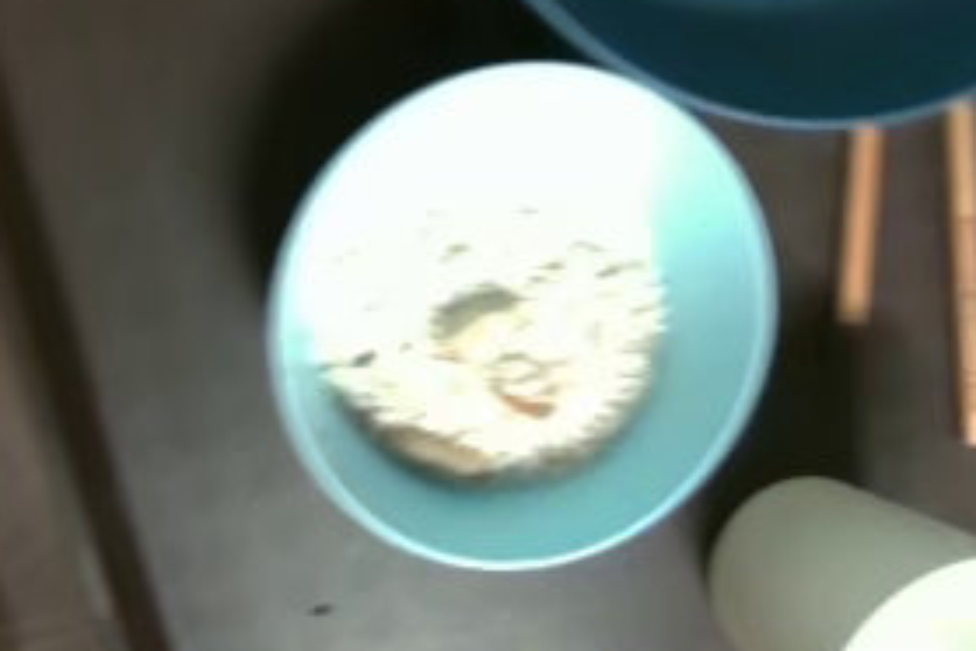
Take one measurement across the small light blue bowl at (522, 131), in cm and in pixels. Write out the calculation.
Real size ~ 12.0 cm
Edges: (521, 64), (521, 568)
Size in the image = 568 - 64 = 504 px
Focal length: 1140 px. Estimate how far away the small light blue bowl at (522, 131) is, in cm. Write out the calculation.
Distance = focal length * real size / size in the image = 1140 * 12.0 / 504 = 27.1 cm
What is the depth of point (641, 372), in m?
0.300
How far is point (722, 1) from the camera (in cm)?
29.2
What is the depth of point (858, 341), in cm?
33.8
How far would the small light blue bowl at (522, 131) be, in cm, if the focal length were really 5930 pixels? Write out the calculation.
Distance = focal length * real size / size in the image = 5930 * 12.0 / 504 = 141.2 cm
